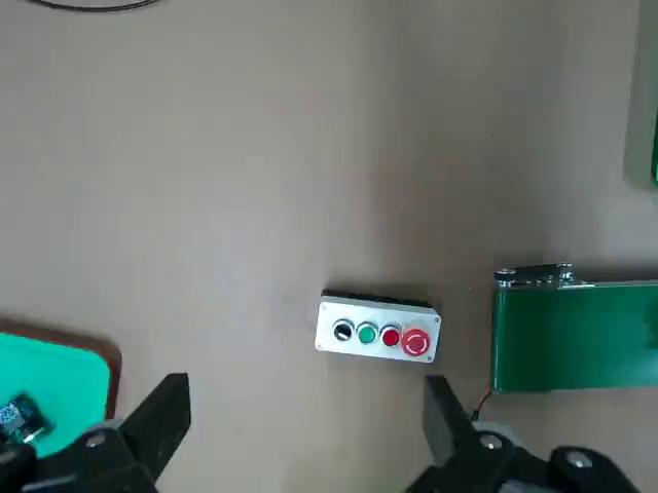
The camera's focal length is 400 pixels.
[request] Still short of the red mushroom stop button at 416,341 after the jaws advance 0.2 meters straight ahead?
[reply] yes
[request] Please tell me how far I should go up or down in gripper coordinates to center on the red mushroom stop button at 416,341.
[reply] down 11.8 centimeters
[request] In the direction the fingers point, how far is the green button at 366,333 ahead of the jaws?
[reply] 38.1 centimeters
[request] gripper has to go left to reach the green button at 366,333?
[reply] no
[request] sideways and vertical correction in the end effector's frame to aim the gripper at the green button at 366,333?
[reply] right 5.1 centimeters, down 10.9 centimeters
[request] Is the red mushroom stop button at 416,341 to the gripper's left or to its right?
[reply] right
